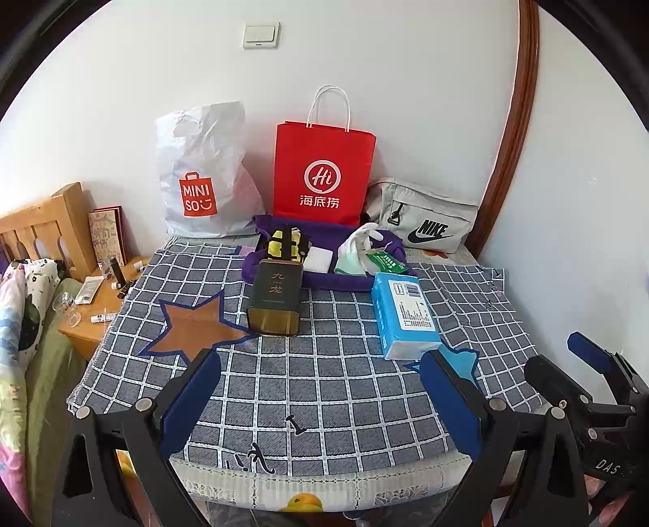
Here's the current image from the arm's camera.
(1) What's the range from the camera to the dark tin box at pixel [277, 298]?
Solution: ~36.7 centimetres
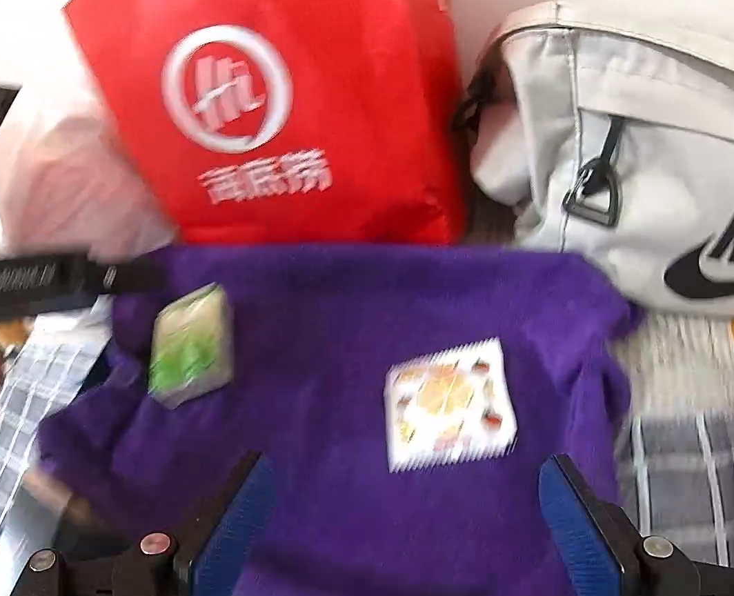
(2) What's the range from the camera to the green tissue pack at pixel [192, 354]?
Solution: ~25.8 centimetres
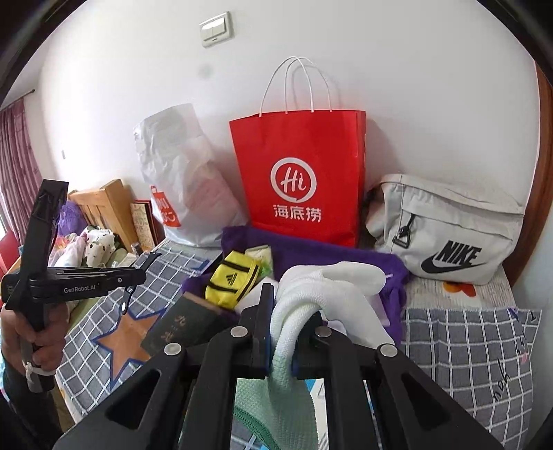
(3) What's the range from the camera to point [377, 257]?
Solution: ~36.0 centimetres
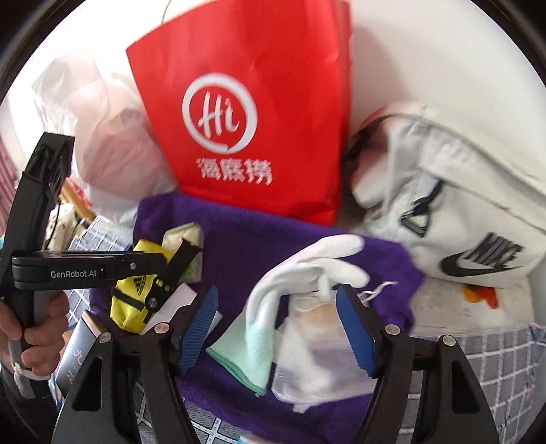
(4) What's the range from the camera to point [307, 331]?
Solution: ~17.7 centimetres
